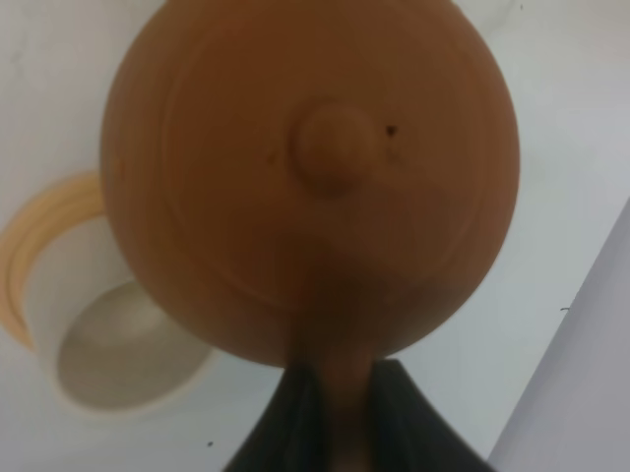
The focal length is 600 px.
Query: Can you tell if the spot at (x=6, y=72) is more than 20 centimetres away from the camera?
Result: No
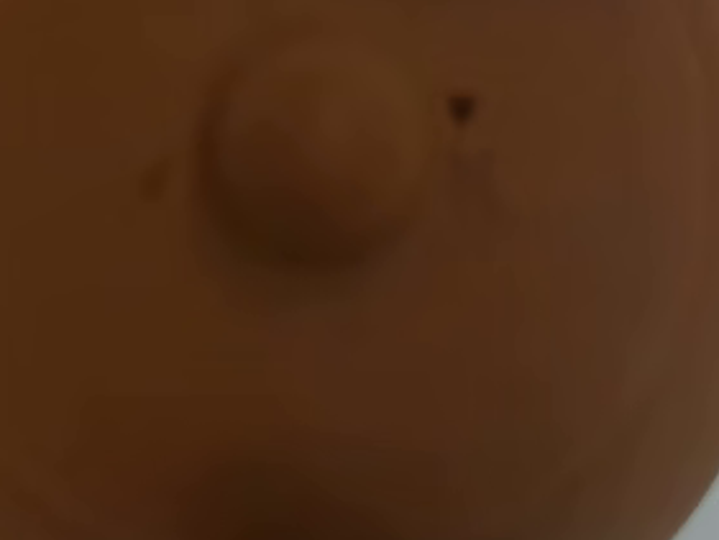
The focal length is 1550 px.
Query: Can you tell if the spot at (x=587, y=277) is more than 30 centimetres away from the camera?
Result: No
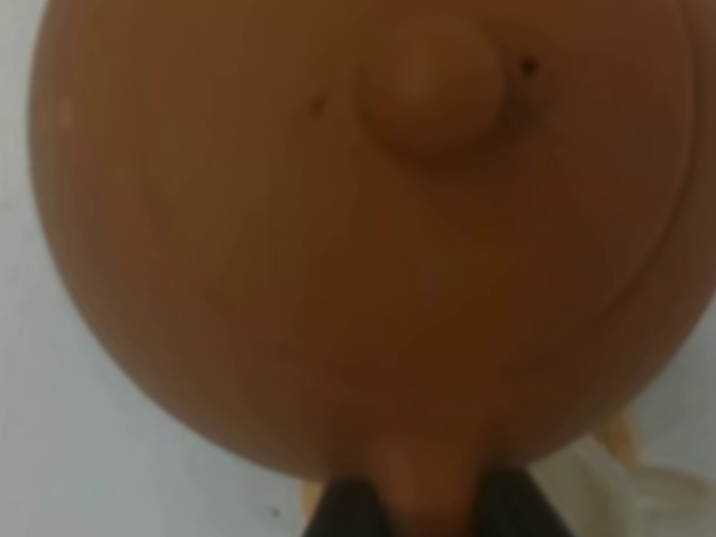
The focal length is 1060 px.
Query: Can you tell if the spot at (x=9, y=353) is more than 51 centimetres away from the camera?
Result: No
